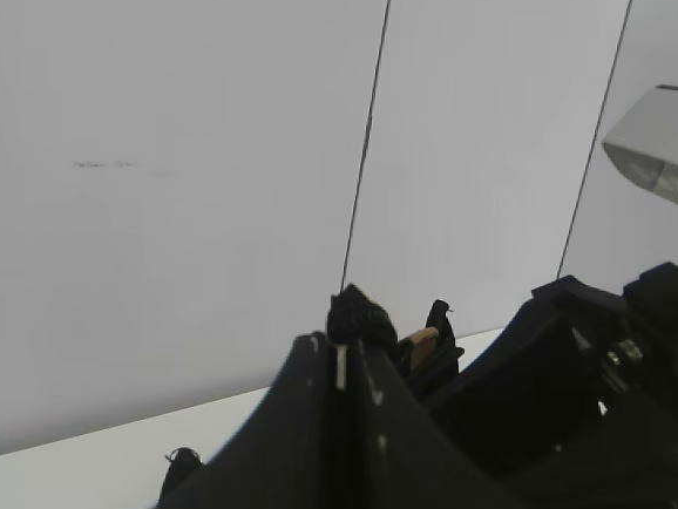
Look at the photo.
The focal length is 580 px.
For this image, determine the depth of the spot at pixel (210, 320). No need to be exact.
about 21 in

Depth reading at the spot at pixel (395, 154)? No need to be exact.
about 23 in

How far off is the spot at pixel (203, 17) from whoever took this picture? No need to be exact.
about 16 in

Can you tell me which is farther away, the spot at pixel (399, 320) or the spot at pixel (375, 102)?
the spot at pixel (399, 320)

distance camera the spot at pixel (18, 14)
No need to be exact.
about 14 in

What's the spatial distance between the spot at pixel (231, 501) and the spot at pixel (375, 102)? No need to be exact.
about 20 in

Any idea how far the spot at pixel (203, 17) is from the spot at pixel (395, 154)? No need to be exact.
about 9 in

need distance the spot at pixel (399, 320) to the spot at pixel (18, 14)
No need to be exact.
about 19 in

